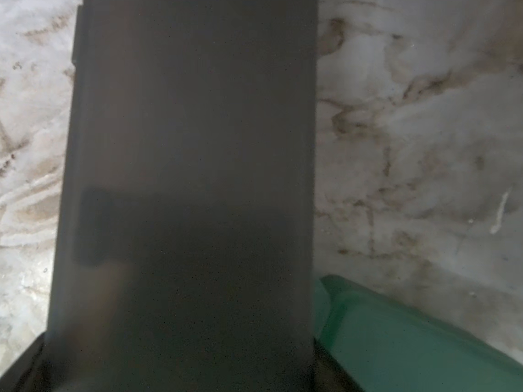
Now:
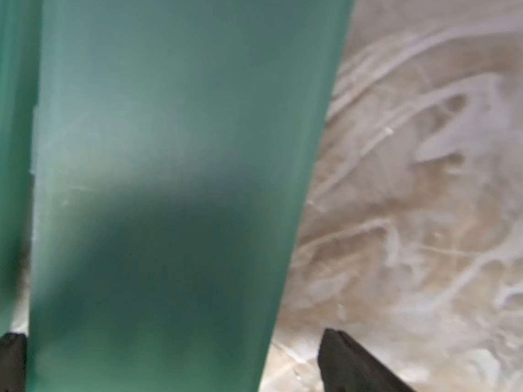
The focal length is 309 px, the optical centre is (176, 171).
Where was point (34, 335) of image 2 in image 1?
moved
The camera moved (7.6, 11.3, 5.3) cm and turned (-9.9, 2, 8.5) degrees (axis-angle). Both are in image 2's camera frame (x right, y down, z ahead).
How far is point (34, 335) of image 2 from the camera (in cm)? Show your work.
Same point in image 1: it moved, so can't triangulate
Depth by eye: about 8.3 cm
